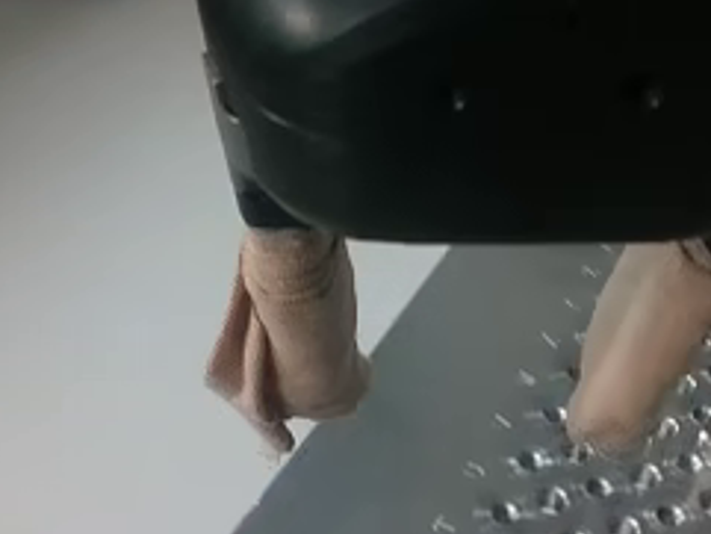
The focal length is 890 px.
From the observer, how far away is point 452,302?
11.94 inches

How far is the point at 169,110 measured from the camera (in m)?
1.778

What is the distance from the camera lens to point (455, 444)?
0.256 metres

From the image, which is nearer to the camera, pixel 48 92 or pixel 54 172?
pixel 54 172

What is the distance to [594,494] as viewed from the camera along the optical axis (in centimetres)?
24.3

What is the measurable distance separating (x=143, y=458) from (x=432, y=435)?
3.184 feet

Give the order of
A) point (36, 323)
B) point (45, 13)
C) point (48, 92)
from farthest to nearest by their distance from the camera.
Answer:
point (45, 13), point (48, 92), point (36, 323)

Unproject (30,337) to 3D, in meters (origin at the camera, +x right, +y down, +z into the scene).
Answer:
(-0.463, 0.103, 1.325)

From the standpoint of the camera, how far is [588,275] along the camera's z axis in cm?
31.2

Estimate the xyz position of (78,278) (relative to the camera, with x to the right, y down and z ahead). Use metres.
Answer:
(-0.423, 0.020, 1.417)

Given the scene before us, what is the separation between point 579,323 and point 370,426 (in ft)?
0.269

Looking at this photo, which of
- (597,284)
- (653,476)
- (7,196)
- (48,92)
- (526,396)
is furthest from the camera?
(48,92)

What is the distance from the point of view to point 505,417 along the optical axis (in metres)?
0.263

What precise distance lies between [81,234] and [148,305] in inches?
8.35

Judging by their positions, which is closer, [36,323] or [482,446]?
[482,446]

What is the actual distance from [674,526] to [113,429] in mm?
1058

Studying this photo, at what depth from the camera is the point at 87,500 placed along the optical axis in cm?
112.3

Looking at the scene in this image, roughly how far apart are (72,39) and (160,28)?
0.601 feet

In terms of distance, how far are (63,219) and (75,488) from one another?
0.542m

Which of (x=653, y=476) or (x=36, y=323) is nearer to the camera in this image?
(x=653, y=476)

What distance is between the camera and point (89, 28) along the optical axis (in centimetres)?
202.6

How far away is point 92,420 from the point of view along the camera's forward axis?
3.974 feet

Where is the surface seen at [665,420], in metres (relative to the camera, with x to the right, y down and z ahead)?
(0.092, 0.046, 0.260)
